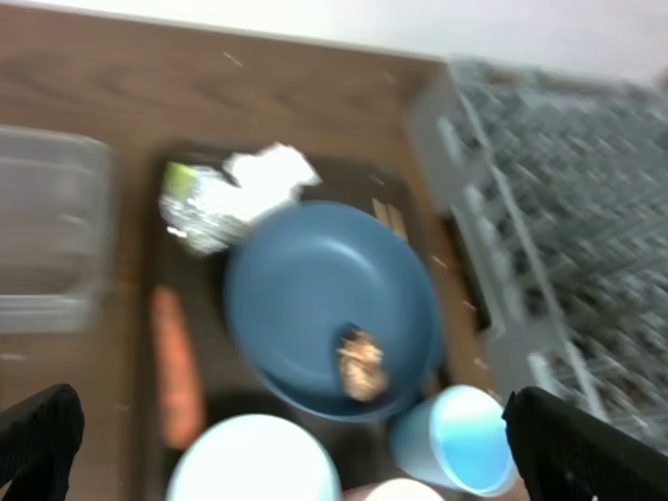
Need the camera-distance difference: point [330, 284] minus point [369, 479].
A) 6.7cm
B) 4.5cm
=> A) 6.7cm
Which one's further back, point [0, 266] or point [238, 68]?
A) point [238, 68]
B) point [0, 266]
=> A) point [238, 68]
Please tell me the depth of point [390, 124] as seen from the camera.
A) 7.4cm
B) 61.1cm
C) 15.0cm
D) 30.2cm
=> B) 61.1cm
Checking: how far is point [390, 34] from my camera right now?
A) 64.9cm
B) 26.0cm
C) 16.4cm
D) 41.1cm
=> A) 64.9cm
How far apart are point [0, 266] and point [369, 479] in real space, point to point?
A) 63.3cm
B) 36.2cm
C) 11.8cm
D) 20.6cm
=> B) 36.2cm
What is the Euclidean distance between point [238, 68] and point [390, 124]?
A) 38.6cm
B) 20.9cm
C) 11.4cm
=> B) 20.9cm
